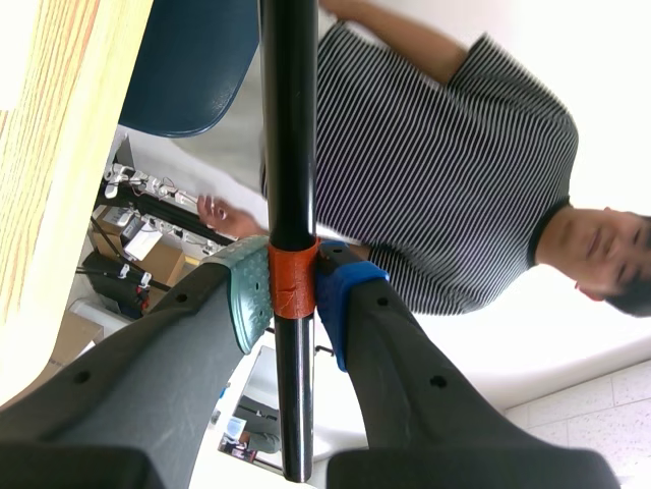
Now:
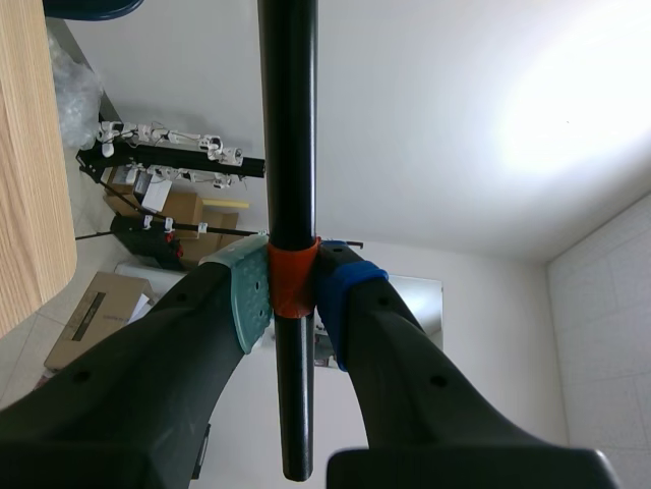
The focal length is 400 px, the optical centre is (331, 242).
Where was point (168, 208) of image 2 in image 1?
[149, 258]
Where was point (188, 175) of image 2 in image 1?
[181, 233]
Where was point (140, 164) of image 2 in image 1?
[137, 210]
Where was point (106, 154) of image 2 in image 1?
[108, 195]
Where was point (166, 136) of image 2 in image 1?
[173, 194]
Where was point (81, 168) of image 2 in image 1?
hidden
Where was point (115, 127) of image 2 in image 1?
[126, 172]
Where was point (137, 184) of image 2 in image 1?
[127, 228]
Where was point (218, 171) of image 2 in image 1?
[211, 239]
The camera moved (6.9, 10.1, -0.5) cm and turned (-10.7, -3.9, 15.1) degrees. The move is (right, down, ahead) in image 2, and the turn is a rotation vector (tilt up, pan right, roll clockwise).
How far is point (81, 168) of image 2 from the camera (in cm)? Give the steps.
Same point in image 1: hidden, so can't triangulate
Depth by eye ≈ 164.4 cm
